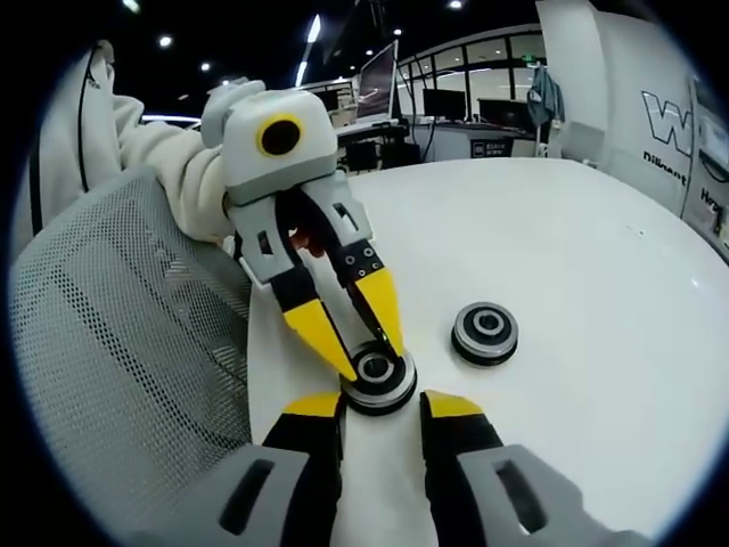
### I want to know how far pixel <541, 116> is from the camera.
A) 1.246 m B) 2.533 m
A

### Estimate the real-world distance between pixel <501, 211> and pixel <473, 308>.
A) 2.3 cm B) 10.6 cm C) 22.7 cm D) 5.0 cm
C

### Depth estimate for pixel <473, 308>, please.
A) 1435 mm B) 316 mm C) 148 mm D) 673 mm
C

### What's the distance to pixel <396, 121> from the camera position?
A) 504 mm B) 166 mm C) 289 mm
A

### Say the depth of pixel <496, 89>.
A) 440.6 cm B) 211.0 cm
B

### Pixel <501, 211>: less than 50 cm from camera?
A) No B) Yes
B

